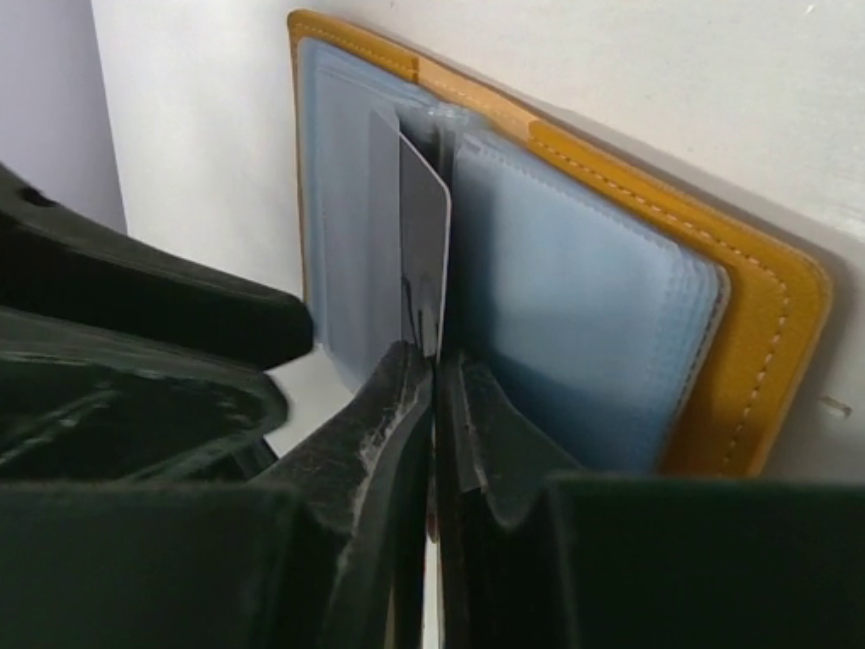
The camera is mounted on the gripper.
### Sideways distance, fingertips to the card holder at pixel <736, 393>?
Right: 0.042 m.

### whats the distance gripper tips -> the thin card
0.036 m.

